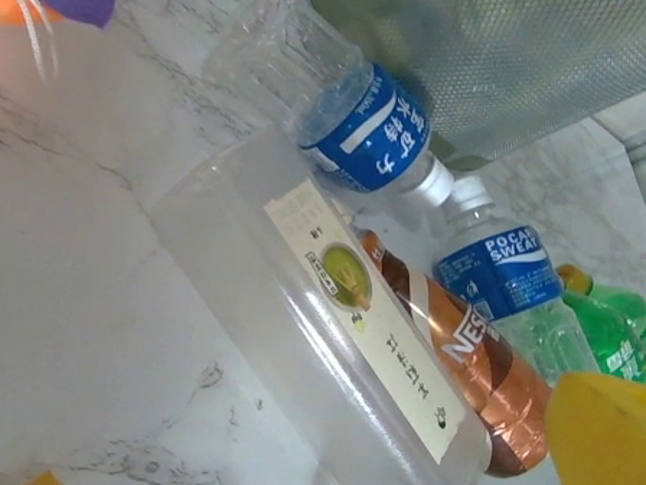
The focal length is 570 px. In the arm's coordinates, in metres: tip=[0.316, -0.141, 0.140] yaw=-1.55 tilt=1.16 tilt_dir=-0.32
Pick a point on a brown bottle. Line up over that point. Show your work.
Brown bottle: pixel (498, 383)
Spot straight below the gripper: (23, 466)
Offset right in the picture ≈ 0.192 m
Offset up in the picture ≈ 0.048 m
Picture right, in the arm's axes = (cos(yaw), sin(yaw)) = (cos(-1.55), sin(-1.55)) = (0.021, -1.000)
Picture up, in the arm's axes = (-sin(yaw), cos(yaw)) = (1.000, 0.021)
Move = offset right * picture right + offset up * picture up = 0.192 * (0.021, -1.000) + 0.048 * (1.000, 0.021) = (0.052, -0.191) m
Target = tip + move = (0.316, -0.141) + (0.052, -0.191) = (0.368, -0.332) m
Distance to move = sqrt(0.052^2 + (-0.191)^2) = 0.198 m
Lined up before moving (within 0.02 m)? 0.198 >= 0.02, so no
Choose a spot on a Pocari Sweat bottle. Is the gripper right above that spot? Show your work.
Pocari Sweat bottle: pixel (492, 261)
Spot straight below the gripper: (23, 466)
Offset right in the picture ≈ 0.226 m
Offset up in the picture ≈ 0.126 m
Picture right, in the arm's axes = (cos(yaw), sin(yaw)) = (cos(-1.55), sin(-1.55)) = (0.021, -1.000)
Picture up, in the arm's axes = (-sin(yaw), cos(yaw)) = (1.000, 0.021)
Move = offset right * picture right + offset up * picture up = 0.226 * (0.021, -1.000) + 0.126 * (1.000, 0.021) = (0.131, -0.223) m
Target = tip + move = (0.316, -0.141) + (0.131, -0.223) = (0.447, -0.364) m
Distance to move = sqrt(0.131^2 + (-0.223)^2) = 0.259 m
Lined up (within 0.02 m)? 0.259 >= 0.02, so no
